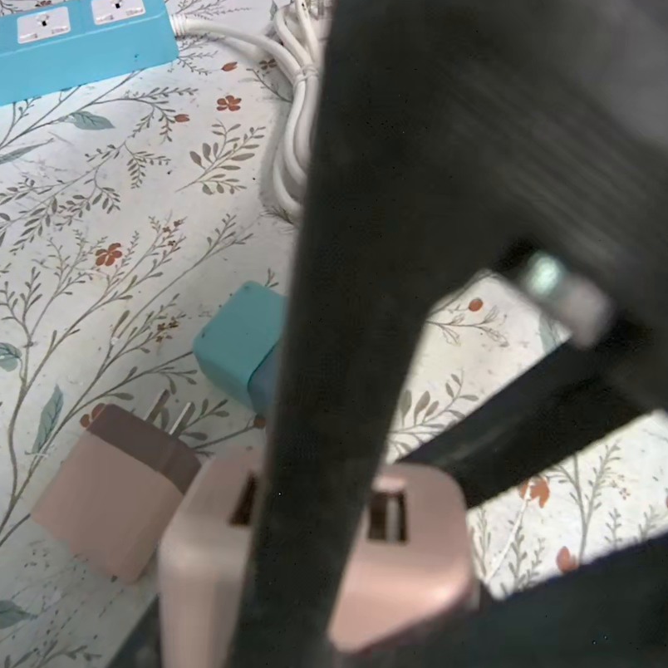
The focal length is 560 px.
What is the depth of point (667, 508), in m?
0.206
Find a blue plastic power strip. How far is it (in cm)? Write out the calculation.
Position in the image: (95, 37)
Endpoints: (37, 10), (57, 90)
Size in the image = √((57 − 37)² + (90 − 10)²) = 82 px
Actual size ≈ 5.3 cm
Depth = focal length × actual size / size in the image = 560 × 5.3 / 82 = 36.2 cm
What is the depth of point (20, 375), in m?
0.255
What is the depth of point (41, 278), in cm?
28.8
